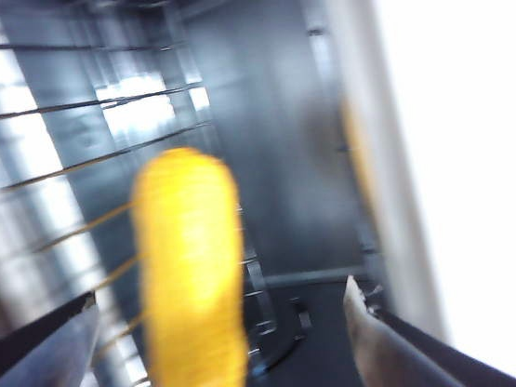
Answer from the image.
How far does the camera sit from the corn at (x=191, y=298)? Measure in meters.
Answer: 0.189
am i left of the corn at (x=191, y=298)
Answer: Nope
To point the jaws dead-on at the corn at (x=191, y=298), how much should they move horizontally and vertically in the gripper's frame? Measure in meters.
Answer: left 0.015 and down 0.028
